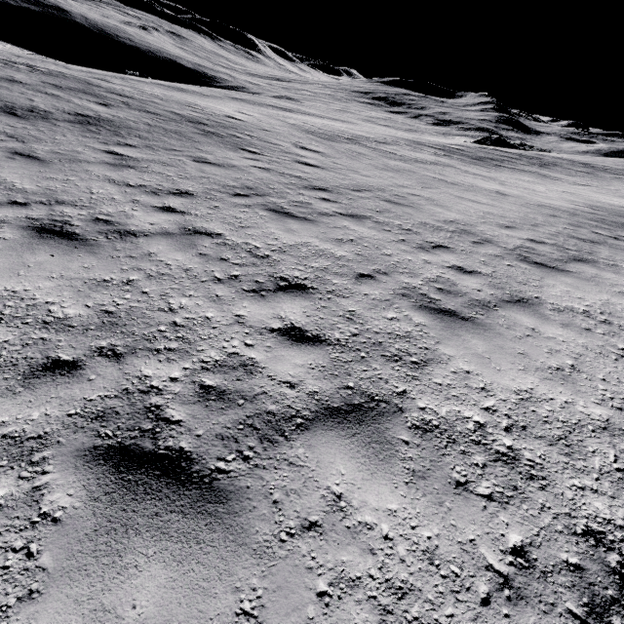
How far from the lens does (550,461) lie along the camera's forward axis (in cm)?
282

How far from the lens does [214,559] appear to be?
191 centimetres

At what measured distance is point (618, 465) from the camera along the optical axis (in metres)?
2.89

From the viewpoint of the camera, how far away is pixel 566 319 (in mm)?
5121

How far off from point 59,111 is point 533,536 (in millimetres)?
15252

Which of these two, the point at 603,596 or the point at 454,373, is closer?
the point at 603,596

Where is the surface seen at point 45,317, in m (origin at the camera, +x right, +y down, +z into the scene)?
(-2.75, 0.06, 3.22)

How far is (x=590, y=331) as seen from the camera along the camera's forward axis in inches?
192

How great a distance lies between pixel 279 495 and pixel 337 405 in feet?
3.24

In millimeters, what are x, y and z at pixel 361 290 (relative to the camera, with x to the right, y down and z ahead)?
(761, -339, 4824)

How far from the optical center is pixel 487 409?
3.22 m

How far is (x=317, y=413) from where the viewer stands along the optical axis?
2879 millimetres

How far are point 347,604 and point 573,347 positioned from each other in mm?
4555

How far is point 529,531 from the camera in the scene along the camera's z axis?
2312mm

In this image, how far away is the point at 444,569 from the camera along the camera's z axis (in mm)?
2045

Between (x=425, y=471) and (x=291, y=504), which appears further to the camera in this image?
(x=425, y=471)

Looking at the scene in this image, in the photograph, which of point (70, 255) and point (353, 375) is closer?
point (353, 375)

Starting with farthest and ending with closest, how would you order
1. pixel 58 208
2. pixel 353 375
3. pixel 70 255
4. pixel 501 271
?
pixel 501 271 → pixel 58 208 → pixel 70 255 → pixel 353 375

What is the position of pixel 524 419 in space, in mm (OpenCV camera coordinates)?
(2165, 1100, 3186)

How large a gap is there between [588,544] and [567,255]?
789 cm

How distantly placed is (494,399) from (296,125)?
69.2 ft

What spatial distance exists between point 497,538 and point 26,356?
13.5 feet

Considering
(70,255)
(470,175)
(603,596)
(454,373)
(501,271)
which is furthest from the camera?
(470,175)
